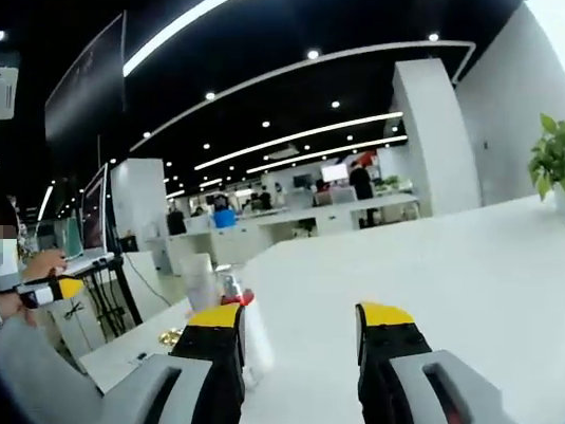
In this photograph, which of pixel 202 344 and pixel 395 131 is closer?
pixel 202 344

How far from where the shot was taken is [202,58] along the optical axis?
7.203 ft

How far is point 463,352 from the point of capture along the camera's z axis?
0.558 ft

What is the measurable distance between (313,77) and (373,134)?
2.501 meters

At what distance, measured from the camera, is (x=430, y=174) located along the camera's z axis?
220.6 cm

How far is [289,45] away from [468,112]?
2.829 meters

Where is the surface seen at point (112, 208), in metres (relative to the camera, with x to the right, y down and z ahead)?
(-3.822, -0.054, 3.929)

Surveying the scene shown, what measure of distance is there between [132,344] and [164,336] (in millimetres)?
86

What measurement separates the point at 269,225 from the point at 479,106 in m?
3.599

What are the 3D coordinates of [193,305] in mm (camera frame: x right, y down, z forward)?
(-122, 125, 267)

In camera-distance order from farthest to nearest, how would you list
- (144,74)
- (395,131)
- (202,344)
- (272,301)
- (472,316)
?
1. (395,131)
2. (144,74)
3. (272,301)
4. (472,316)
5. (202,344)

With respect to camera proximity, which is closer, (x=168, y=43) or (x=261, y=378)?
(x=261, y=378)

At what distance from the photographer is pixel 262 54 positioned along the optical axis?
7.652 feet

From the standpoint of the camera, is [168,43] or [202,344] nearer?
[202,344]

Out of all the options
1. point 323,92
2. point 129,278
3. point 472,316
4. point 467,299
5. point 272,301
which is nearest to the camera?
point 472,316

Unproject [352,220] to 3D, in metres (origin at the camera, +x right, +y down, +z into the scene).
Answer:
(0.789, 0.097, 2.448)

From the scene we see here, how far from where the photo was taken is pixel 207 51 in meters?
2.084

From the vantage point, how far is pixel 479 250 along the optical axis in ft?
1.406

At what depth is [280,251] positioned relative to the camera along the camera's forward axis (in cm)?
105.2

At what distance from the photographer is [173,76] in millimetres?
2389

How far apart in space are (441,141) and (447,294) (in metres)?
2.588

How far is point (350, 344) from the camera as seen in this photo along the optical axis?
0.941 feet

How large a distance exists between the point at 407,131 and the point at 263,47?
7.433 feet
